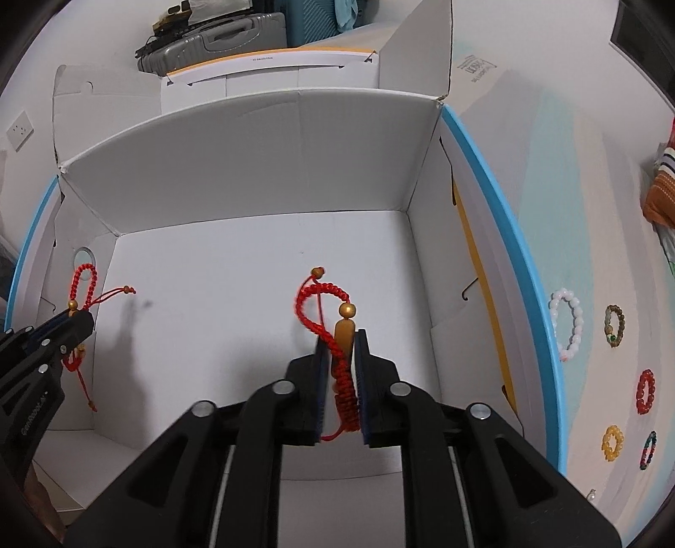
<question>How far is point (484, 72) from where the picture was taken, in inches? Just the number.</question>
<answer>21.2</answer>
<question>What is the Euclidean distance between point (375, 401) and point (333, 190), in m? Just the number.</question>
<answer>0.174</answer>
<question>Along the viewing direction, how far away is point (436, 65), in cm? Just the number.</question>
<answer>13.6</answer>
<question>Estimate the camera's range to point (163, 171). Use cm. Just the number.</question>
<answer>16.0</answer>
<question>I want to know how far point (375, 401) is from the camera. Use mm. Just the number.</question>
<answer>73</answer>
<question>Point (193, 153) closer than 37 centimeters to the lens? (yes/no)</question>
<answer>yes</answer>
